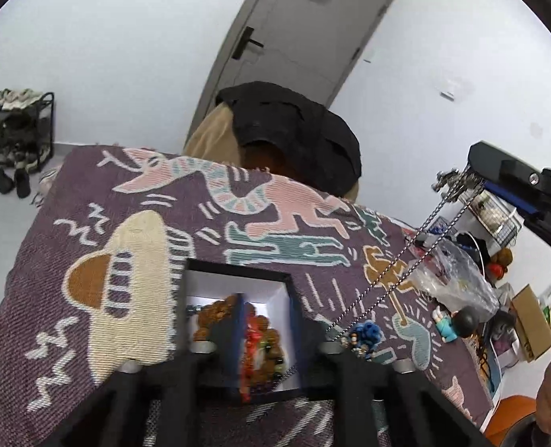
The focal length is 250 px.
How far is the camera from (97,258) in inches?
8.05

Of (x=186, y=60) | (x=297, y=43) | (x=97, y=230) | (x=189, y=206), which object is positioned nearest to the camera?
(x=97, y=230)

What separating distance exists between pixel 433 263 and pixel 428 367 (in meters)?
0.267

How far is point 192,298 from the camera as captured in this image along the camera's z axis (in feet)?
0.741

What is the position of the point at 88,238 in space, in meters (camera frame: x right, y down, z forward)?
(-0.207, 0.014, 0.213)

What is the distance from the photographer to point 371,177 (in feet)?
4.249

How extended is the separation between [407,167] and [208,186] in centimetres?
106.6

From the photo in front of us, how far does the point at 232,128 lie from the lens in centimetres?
56.2

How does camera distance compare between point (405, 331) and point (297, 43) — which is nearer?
point (405, 331)

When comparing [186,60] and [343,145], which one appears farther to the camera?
[186,60]

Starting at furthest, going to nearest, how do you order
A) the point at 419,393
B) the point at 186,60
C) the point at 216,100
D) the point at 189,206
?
the point at 186,60 → the point at 216,100 → the point at 189,206 → the point at 419,393

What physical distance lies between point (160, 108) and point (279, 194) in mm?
1351

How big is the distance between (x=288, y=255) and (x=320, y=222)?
0.474 ft

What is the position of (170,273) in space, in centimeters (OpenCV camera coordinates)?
(-11.1, 5.3, 24.1)

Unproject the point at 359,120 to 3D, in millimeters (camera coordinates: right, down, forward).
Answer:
(542, -663, 1408)

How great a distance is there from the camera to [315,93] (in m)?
1.584

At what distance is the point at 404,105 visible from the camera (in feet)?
3.635

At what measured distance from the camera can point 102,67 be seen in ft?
3.204

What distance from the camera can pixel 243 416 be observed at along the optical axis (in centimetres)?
16.1

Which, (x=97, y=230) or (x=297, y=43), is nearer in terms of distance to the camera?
(x=97, y=230)

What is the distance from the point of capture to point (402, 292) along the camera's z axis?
425 mm

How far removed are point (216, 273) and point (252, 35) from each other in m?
1.541

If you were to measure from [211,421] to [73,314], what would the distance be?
15.3 cm
